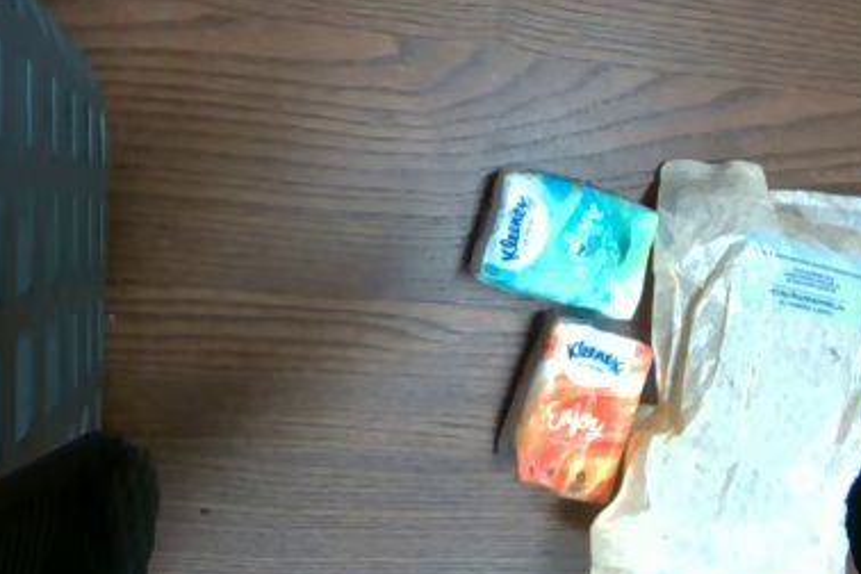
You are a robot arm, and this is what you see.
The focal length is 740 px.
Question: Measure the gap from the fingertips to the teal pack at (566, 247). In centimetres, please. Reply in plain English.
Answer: The straight-line distance between the gripper tips and the teal pack at (566, 247) is 23.5 cm.

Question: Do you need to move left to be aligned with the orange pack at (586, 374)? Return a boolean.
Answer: false

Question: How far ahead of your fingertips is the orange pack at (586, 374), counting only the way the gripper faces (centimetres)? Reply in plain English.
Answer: For the fingertips to be even with the orange pack at (586, 374), the arm must advance 19.7 cm.

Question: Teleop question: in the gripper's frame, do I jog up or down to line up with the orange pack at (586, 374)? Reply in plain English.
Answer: In the gripper's own frame, the vertical direction toward the orange pack at (586, 374) is down.

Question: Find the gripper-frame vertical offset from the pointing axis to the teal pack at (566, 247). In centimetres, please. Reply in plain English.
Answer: The gripper's vertical error to the teal pack at (566, 247), expressed in its own frame, is 8.4 cm down.

